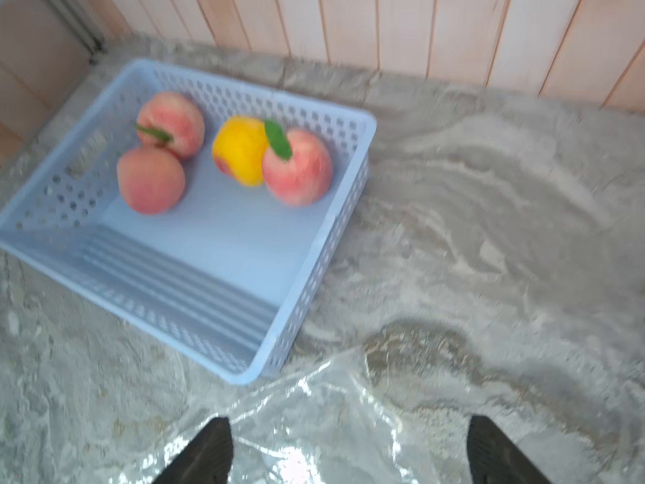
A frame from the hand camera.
Depth reading at pixel (x=312, y=390)?

310 mm.

140 mm — is pixel (x=527, y=234) closer than that to the camera?

No.

Looking at this photo, is pixel (x=210, y=381) or pixel (x=452, y=91) farther from where the picture was taken?

Pixel (x=452, y=91).

In this photo, does pixel (x=235, y=412) lie less than 800 mm from the point the shot was taken from?

Yes.

How far away does pixel (x=59, y=287) sit from the point where this was shot?

438 mm.

i need the depth for pixel (x=335, y=34)

465 mm.

